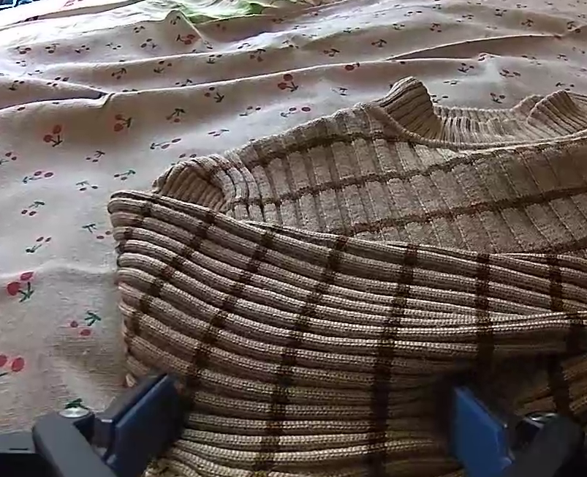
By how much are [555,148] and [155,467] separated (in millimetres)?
211

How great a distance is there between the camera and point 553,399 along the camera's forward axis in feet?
0.459

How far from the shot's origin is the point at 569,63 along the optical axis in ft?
1.283

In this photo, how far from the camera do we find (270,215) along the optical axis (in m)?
0.226

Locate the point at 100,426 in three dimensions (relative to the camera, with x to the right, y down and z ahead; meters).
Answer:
(-0.041, 0.039, 0.105)

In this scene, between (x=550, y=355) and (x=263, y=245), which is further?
(x=263, y=245)

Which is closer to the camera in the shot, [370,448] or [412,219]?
[370,448]

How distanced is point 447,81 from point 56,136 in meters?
0.260

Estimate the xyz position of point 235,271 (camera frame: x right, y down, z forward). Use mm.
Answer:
(-20, 11, 185)

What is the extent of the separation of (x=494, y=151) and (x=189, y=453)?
18.1 centimetres

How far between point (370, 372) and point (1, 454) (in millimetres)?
101

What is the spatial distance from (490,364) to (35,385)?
0.148 metres

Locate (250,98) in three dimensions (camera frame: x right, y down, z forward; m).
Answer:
(-0.029, -0.093, 0.353)

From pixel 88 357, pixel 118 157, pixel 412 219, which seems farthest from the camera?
pixel 118 157

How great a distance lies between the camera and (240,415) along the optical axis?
147 millimetres

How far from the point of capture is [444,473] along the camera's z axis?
0.130 meters

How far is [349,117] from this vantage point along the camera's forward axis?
10.46 inches

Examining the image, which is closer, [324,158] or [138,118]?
[324,158]

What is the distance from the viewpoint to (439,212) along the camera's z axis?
21.5 cm

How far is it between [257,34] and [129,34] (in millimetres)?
124

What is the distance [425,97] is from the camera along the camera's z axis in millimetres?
284

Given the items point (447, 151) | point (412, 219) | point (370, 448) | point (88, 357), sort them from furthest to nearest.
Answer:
point (447, 151) → point (412, 219) → point (88, 357) → point (370, 448)

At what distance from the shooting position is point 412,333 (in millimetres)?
154
